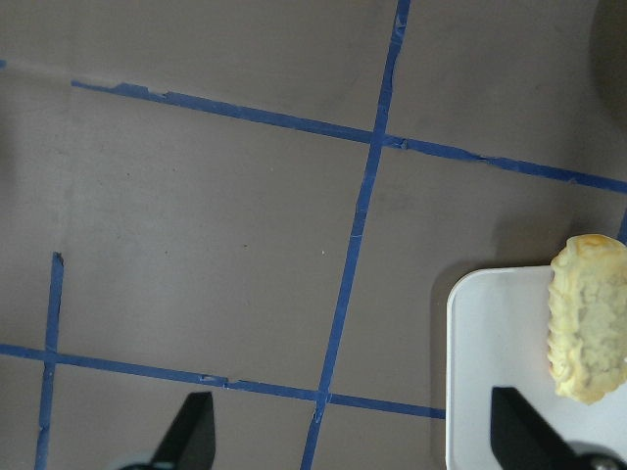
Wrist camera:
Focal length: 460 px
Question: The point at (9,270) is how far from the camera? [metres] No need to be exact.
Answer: 0.38

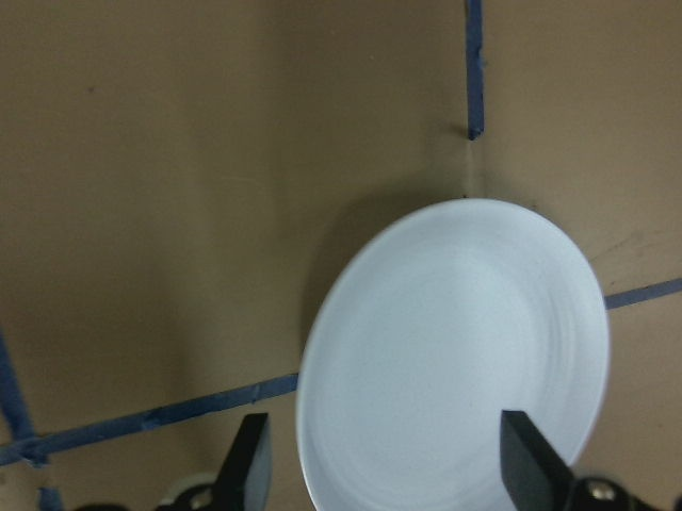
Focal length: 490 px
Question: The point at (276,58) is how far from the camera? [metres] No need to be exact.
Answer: 0.22

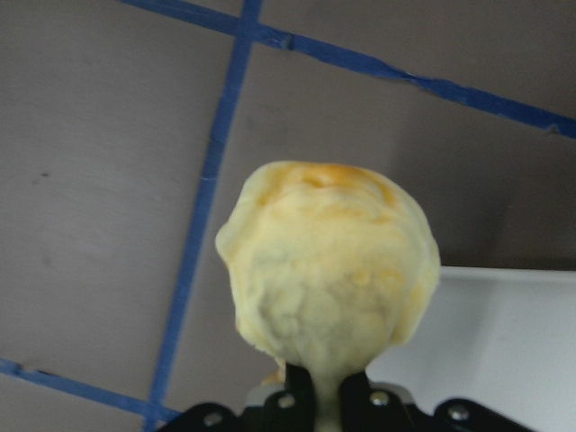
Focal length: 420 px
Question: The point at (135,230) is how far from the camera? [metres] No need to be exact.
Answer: 0.25

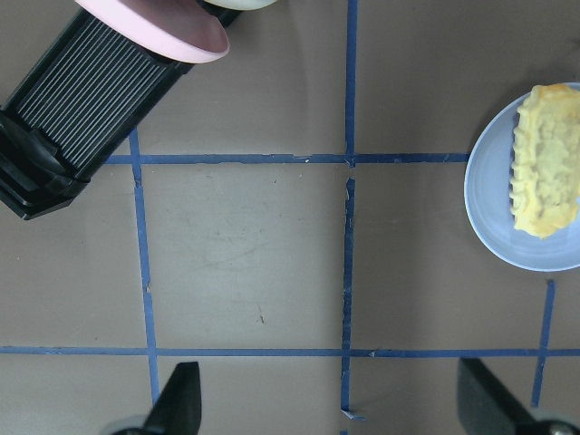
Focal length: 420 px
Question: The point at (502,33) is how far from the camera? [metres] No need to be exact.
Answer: 0.44

